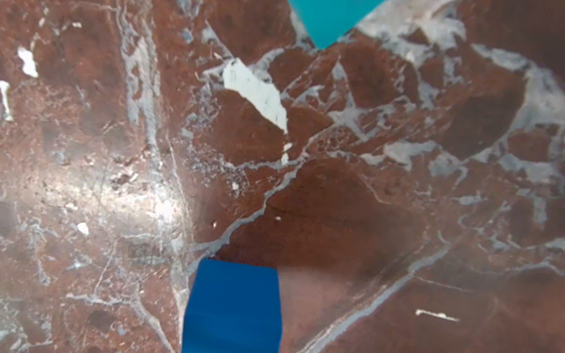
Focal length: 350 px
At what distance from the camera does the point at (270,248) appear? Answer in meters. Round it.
Around 0.13m

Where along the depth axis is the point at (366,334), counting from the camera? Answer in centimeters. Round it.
Around 14cm

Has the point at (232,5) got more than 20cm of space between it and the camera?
No

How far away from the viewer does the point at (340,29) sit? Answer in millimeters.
Around 108mm

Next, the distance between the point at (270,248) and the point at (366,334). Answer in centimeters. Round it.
Around 5cm

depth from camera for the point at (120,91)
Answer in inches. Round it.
Around 4in

